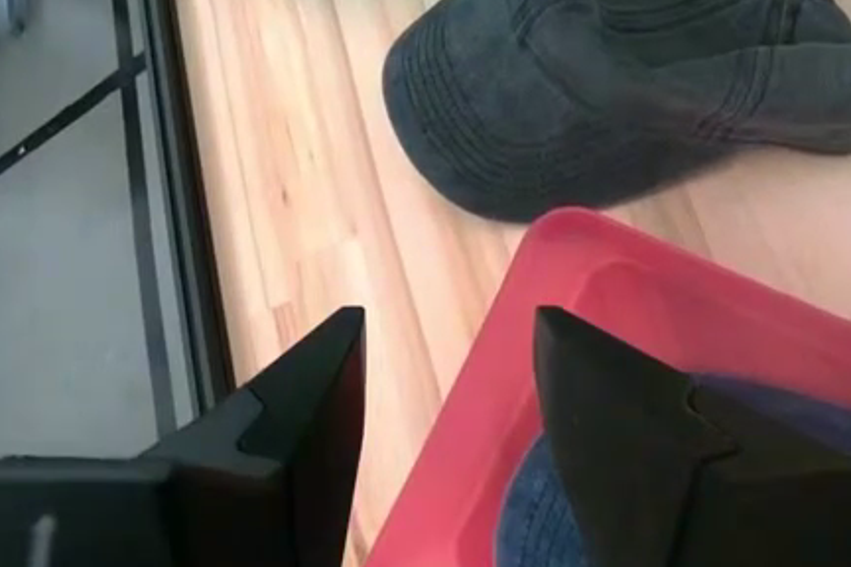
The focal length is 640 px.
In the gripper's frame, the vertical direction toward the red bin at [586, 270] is down.
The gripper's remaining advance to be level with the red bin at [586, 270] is 165 millimetres.
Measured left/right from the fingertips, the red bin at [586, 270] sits 74 millimetres right.
